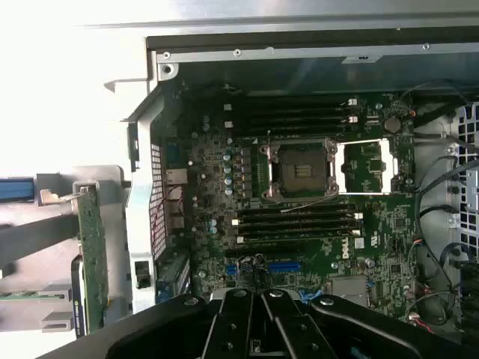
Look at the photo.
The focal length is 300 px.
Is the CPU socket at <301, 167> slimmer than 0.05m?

no

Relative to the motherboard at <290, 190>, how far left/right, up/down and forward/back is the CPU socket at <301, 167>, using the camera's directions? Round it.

right 0.01m, up 0.03m, back 0.00m

